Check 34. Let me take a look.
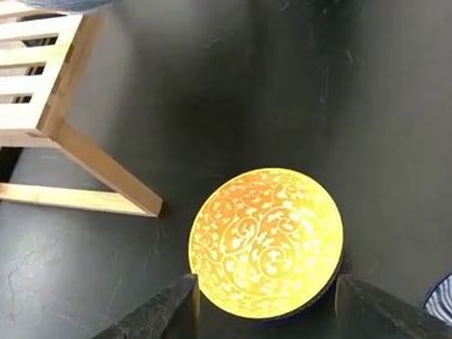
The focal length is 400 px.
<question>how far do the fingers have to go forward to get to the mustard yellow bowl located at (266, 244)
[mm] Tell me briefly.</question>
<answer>About 226 mm along the axis.</answer>
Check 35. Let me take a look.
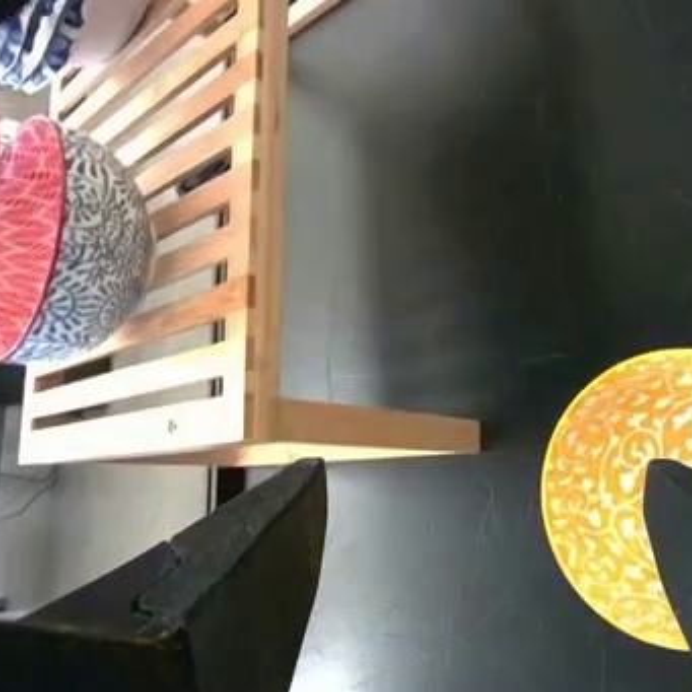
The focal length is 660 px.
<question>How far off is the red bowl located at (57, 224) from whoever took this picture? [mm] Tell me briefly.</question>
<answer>Maybe 286 mm.</answer>
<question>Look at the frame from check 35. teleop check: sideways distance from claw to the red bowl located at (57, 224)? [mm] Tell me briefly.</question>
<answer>173 mm left, roughly.</answer>
